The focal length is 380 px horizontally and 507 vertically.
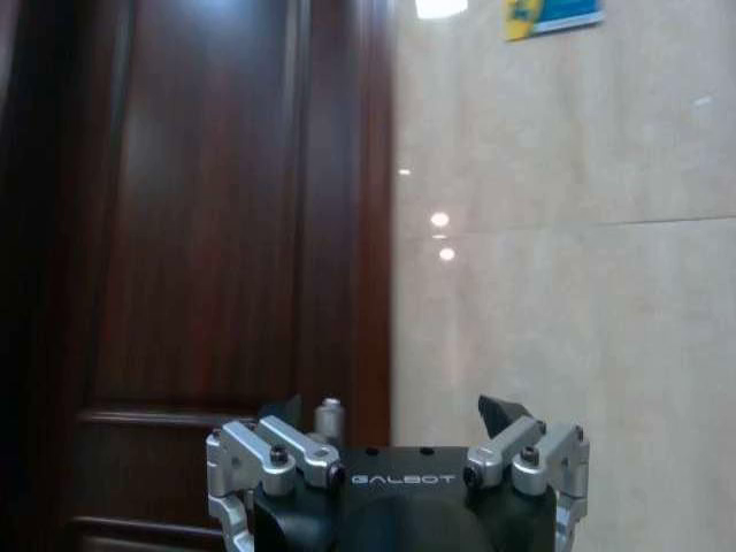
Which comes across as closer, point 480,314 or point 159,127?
point 480,314

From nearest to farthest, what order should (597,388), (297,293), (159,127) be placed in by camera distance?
(597,388) → (297,293) → (159,127)

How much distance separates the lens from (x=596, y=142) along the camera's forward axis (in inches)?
17.91

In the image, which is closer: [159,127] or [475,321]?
[475,321]

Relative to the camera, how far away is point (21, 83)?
2.229 ft

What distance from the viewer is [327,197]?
573 mm

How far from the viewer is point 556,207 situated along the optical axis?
45.3 centimetres

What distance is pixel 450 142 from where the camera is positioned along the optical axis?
1.622 ft

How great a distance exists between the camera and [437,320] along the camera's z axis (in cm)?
46.3

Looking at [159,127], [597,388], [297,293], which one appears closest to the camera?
[597,388]

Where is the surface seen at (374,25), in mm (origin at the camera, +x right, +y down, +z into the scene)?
(2, -271, 531)

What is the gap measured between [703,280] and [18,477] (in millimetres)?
997

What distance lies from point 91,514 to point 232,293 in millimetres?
356

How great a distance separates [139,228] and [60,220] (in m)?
0.177

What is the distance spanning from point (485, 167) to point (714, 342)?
28.3 centimetres

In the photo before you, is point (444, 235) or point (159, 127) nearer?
point (444, 235)

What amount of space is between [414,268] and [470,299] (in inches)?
2.97

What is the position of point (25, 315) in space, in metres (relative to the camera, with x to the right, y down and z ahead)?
(-0.607, 0.045, 0.652)

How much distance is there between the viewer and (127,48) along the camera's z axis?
705 millimetres

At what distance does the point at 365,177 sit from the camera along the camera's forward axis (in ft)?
1.619

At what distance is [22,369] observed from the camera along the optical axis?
639 millimetres

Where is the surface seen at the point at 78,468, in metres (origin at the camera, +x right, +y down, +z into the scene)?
(-0.487, 0.232, 0.615)

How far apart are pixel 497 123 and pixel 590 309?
0.206 m
